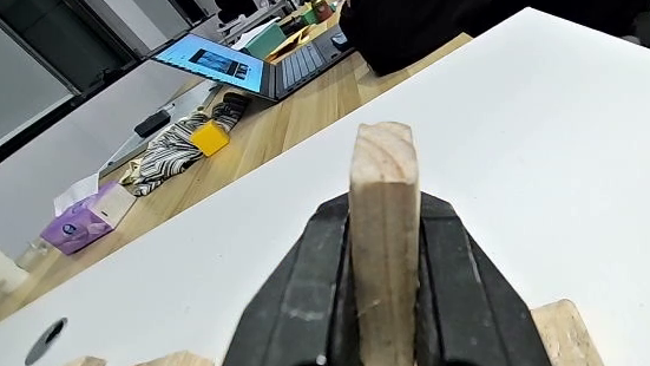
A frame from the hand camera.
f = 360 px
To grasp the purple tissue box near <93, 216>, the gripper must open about 7.1 centimeters.
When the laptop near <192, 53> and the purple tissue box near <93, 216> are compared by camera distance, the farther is the laptop.
